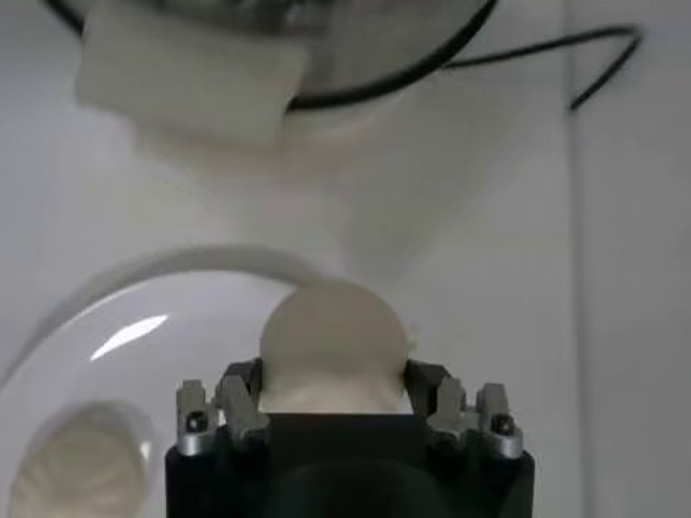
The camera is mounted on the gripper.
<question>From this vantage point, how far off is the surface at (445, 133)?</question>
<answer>417 mm</answer>
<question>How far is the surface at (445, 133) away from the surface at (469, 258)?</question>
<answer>112 mm</answer>
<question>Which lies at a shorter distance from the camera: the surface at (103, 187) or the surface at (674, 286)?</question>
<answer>the surface at (103, 187)</answer>
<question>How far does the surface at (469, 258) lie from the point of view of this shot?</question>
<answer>399 mm</answer>
